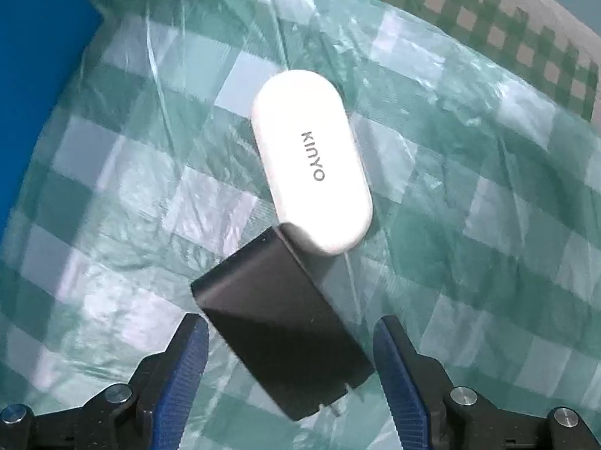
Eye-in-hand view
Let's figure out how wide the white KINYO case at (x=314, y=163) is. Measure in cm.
3.6 cm
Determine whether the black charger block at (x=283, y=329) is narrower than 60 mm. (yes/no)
yes
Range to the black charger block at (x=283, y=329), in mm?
121 mm
